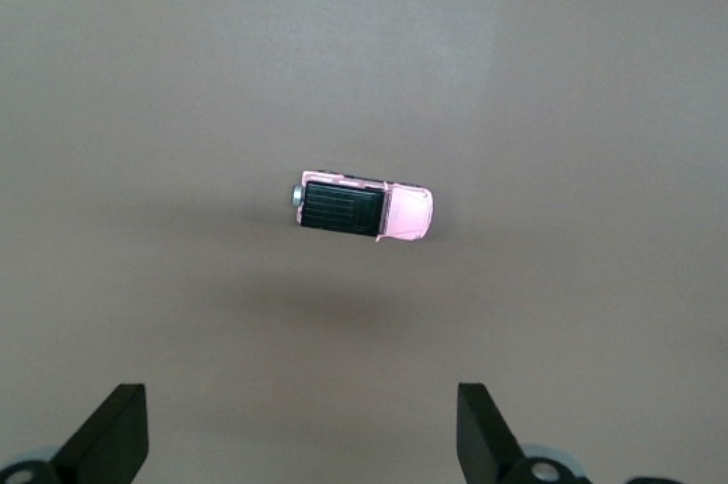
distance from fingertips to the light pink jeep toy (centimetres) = 30.8
